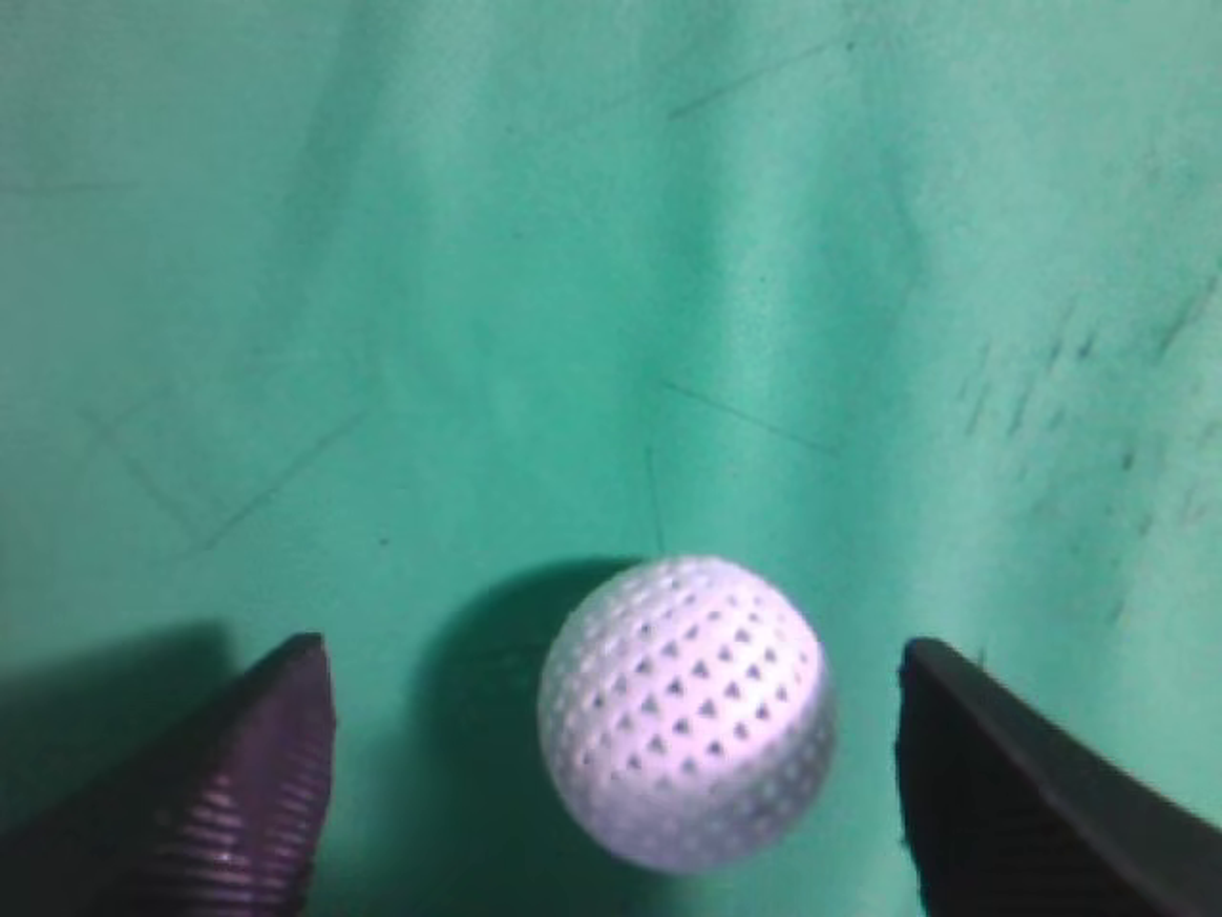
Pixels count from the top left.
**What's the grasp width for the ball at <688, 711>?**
3.8 cm

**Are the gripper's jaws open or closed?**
The gripper's jaws are open.

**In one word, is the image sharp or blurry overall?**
Blurry

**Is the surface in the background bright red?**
No, it's green.

